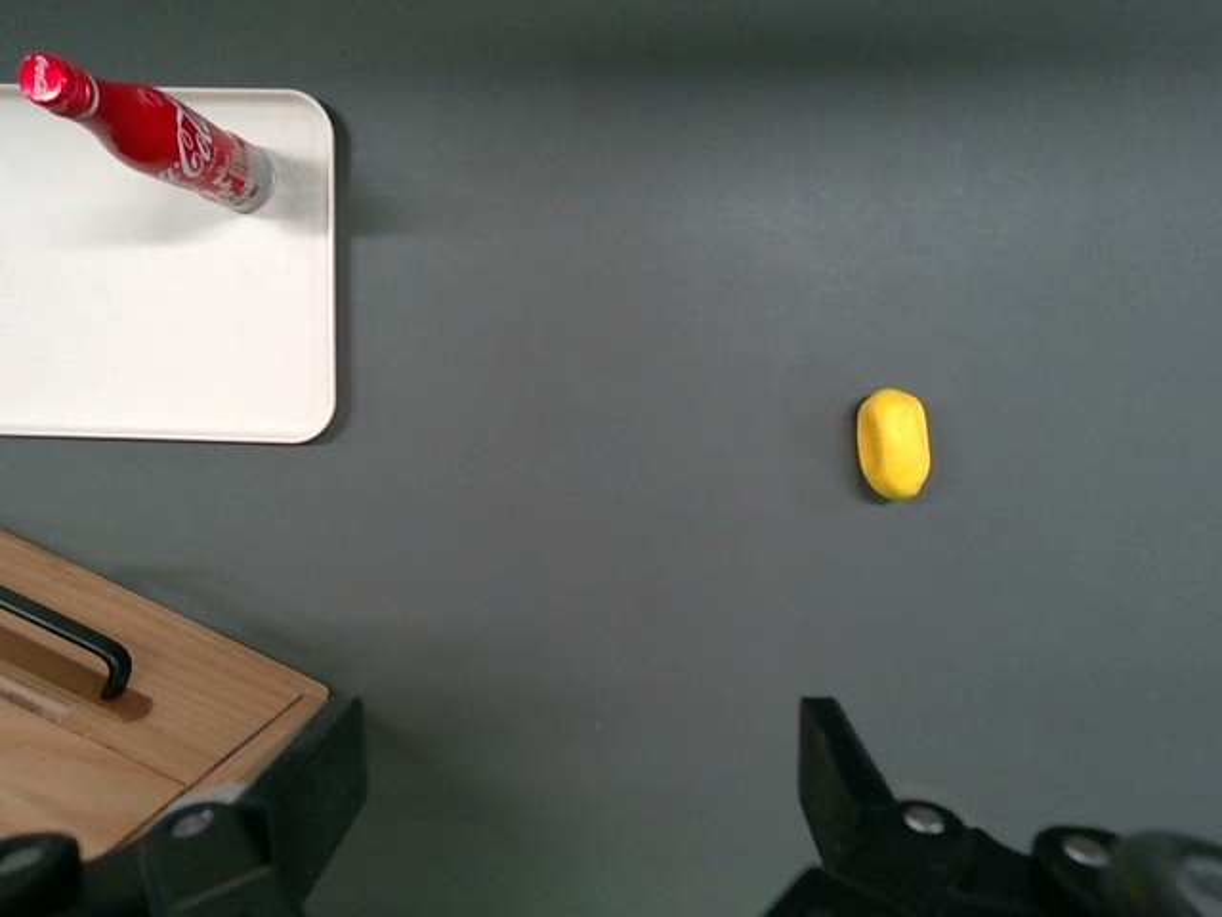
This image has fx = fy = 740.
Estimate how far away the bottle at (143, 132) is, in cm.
45.5
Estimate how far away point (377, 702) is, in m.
0.592
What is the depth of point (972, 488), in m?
0.571
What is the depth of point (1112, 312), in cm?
55.8
